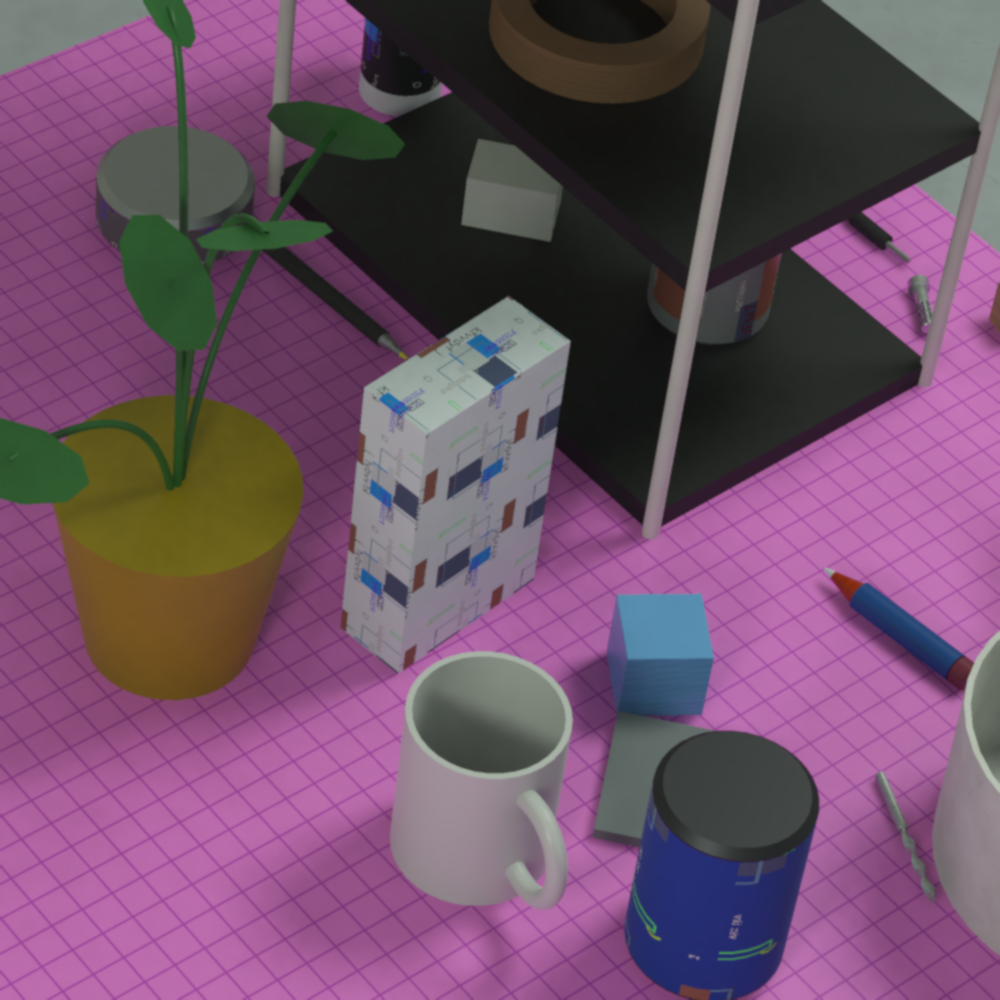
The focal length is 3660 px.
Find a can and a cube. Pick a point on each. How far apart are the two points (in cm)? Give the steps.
Can: at (720, 864), depth ≈ 158.1 cm
Cube: at (659, 654), depth ≈ 174.4 cm
Offset in the image plane ≈ 8.6 cm
Depth offset = 174.4 - 158.1 = 16.3 cm
Straight-line distance = √(offset in the image plane² + depth offset²) = √(8.6² + 16.3²) = 18.4 cm
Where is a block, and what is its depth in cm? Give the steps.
Location: (510, 193)
Opposite edges: (467, 181), (560, 199)
Size in pixels = √((560 - 467)² + (199 - 181)²) = 95 px
Real size ≈ 5.1 cm
Distance = focal length × real size / size in pixels = 3660 × 5.1 / 95 = 196.5 cm
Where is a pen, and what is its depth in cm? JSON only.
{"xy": [334, 299], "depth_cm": 194.4}
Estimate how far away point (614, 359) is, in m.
1.93
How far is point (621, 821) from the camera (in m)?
1.72
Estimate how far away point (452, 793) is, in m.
1.63
